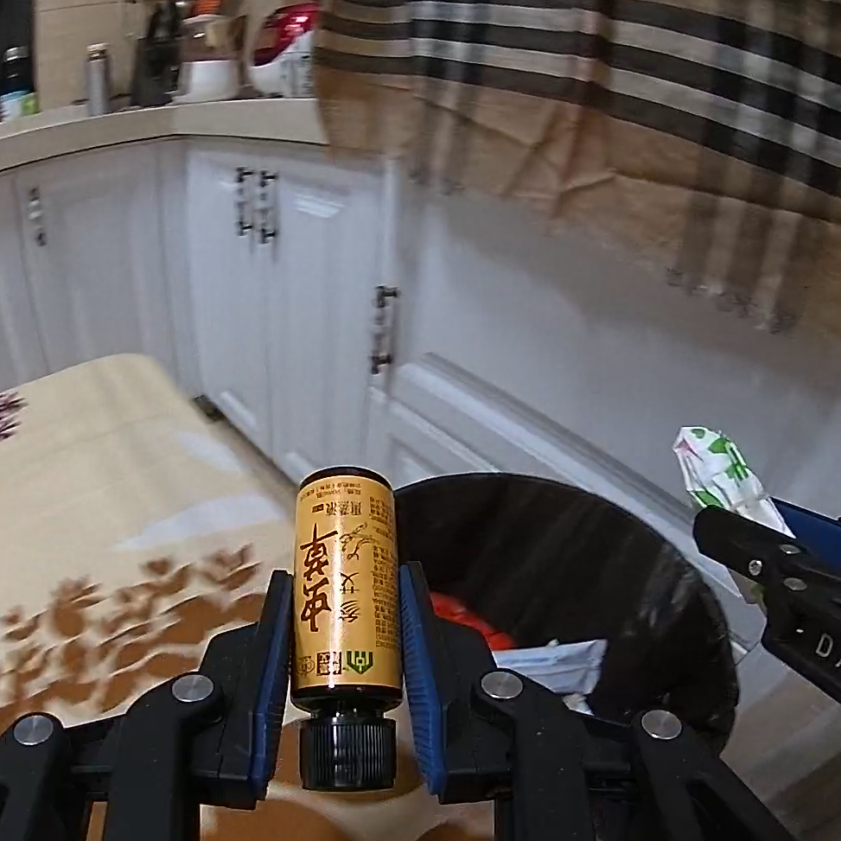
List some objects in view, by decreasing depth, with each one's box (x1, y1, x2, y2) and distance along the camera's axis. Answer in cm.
silver thermos bottle: [86, 43, 111, 116]; 99.4 cm
white cabinet: [16, 144, 176, 373]; 90.7 cm
white cabinet: [188, 144, 380, 481]; 76.8 cm
black trash bin: [396, 474, 738, 750]; 38.5 cm

